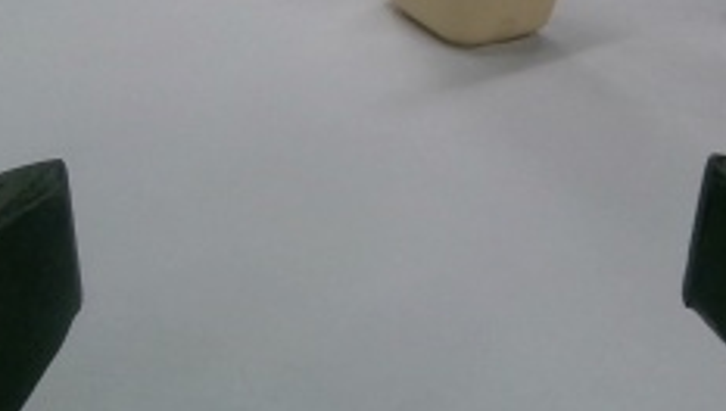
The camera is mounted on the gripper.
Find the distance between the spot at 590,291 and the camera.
24.2 centimetres
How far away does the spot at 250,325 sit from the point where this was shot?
20.6 centimetres
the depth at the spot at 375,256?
23.8 centimetres
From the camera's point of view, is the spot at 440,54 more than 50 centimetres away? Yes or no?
No
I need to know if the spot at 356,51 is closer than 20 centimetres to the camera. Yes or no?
No
